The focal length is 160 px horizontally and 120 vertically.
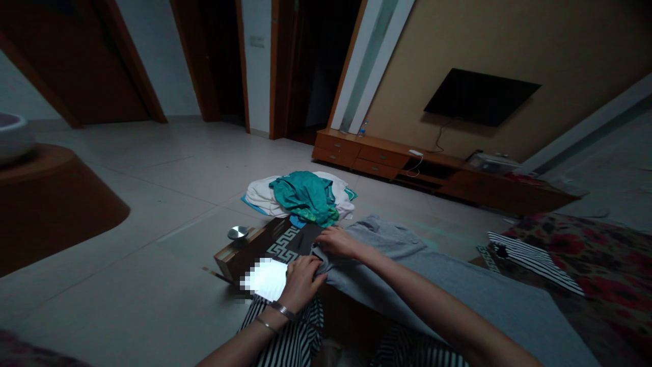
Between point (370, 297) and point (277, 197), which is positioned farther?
point (277, 197)

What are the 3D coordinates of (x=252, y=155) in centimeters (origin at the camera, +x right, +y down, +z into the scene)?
(-93.2, -54.8, 195.3)

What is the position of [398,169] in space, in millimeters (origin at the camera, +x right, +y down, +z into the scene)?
(761, -280, 1725)

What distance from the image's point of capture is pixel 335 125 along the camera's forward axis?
6.504 feet

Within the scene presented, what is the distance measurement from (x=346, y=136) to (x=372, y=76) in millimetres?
767

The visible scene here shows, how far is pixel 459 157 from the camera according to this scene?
1779 mm

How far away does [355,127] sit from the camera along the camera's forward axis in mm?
1917

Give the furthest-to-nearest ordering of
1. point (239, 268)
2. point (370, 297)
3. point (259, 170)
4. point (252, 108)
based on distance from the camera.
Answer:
point (252, 108) → point (259, 170) → point (239, 268) → point (370, 297)

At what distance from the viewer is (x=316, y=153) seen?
1.832m

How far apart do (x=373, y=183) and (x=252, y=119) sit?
7.084ft

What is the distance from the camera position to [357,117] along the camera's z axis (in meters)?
1.829

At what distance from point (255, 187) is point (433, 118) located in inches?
81.18

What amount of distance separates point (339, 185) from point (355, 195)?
0.335 feet

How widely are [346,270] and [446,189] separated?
1.847 meters

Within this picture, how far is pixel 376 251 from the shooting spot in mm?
348

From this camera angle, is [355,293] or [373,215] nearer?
[355,293]

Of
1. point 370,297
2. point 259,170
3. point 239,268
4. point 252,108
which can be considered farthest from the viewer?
point 252,108

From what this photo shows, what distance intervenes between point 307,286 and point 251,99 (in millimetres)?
2780

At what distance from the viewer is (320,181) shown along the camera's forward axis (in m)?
0.642

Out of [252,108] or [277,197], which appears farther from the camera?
[252,108]

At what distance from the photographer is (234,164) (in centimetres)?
166.1

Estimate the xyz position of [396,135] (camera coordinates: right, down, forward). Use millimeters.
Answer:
(807, -839, 1892)

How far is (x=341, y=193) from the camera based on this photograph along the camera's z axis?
0.659 meters
